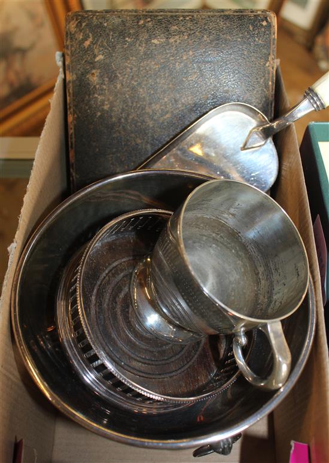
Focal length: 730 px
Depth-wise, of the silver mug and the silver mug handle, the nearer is the silver mug handle.
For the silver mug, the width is 4.5 inches.
